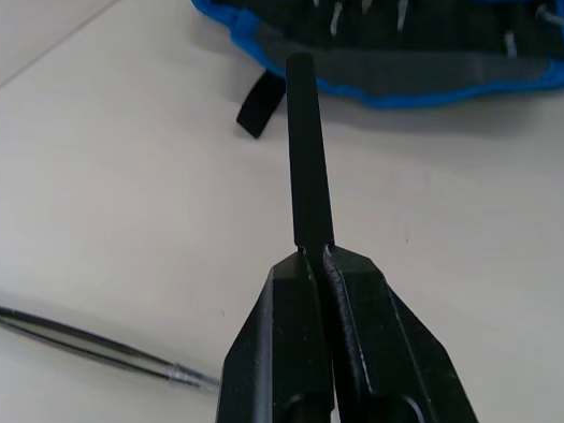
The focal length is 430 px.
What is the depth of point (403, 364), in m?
0.060
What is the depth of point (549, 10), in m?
0.242
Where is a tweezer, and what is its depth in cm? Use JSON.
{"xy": [98, 348], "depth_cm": 14.5}
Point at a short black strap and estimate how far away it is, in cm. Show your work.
Pixel: (268, 92)
Endpoints: (248, 95), (274, 111)
Size in pixels = sqrt((274 - 248)^2 + (111 - 95)^2) = 31 px
Actual size: about 1.5 cm
Distance from the camera = focal length * actual size / size in pixels = 430 * 1.5 / 31 = 20.8 cm
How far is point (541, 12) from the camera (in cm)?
24.0
